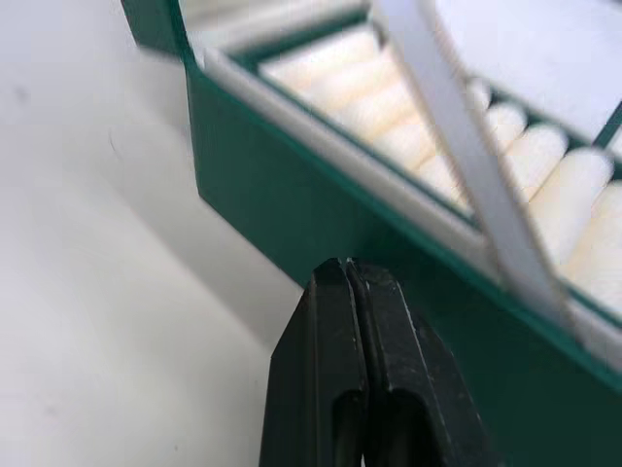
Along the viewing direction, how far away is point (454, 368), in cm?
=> approximately 6.3 cm
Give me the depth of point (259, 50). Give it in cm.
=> approximately 13.3 cm
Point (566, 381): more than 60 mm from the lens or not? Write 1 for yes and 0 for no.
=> 1
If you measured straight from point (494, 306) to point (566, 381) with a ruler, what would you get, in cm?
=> approximately 2.1 cm
